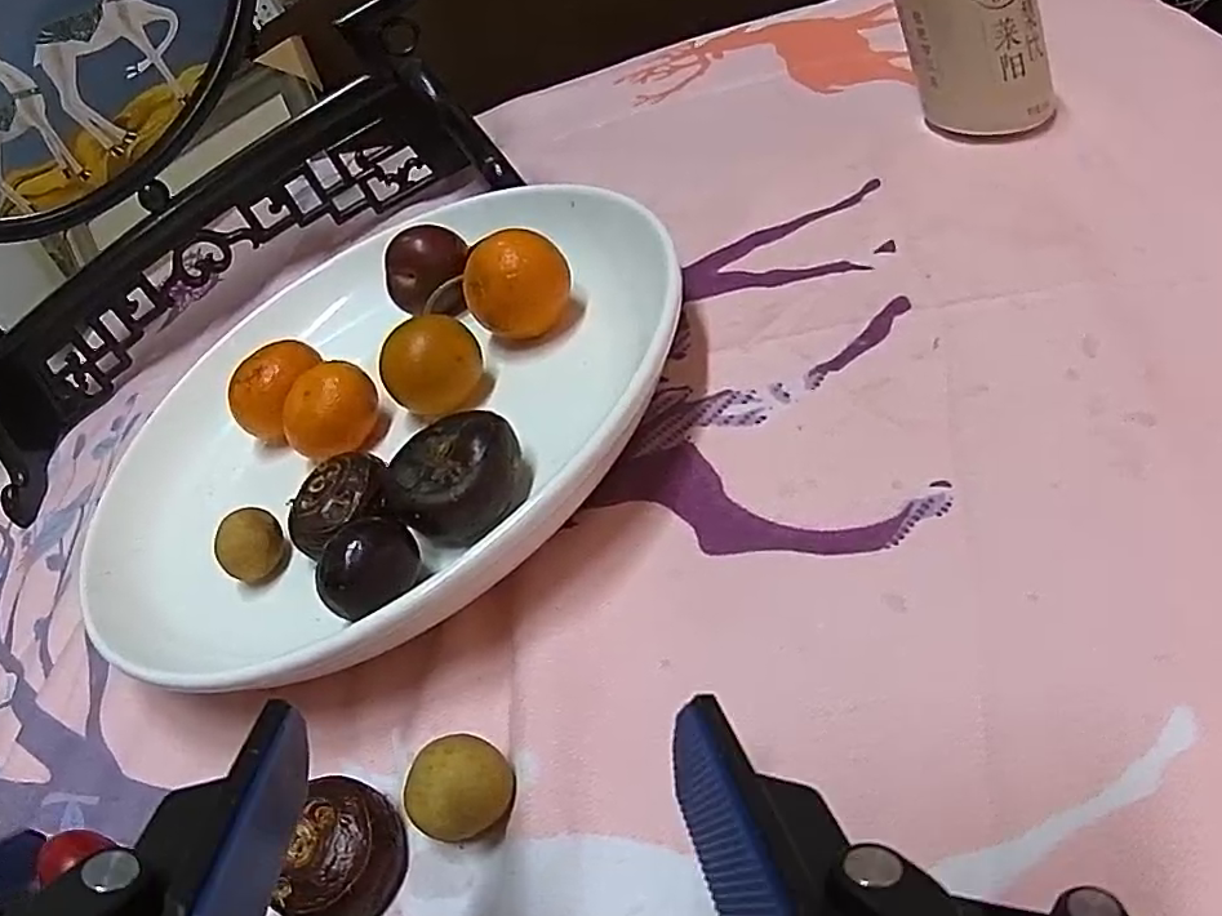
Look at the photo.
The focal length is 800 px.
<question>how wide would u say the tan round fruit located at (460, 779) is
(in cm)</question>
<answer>2.4 cm</answer>
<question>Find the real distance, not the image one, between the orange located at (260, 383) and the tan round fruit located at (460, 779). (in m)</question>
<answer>0.205 m</answer>
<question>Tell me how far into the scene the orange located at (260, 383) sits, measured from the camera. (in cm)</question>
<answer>31.5 cm</answer>
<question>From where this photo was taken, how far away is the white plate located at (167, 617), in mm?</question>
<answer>276 mm</answer>
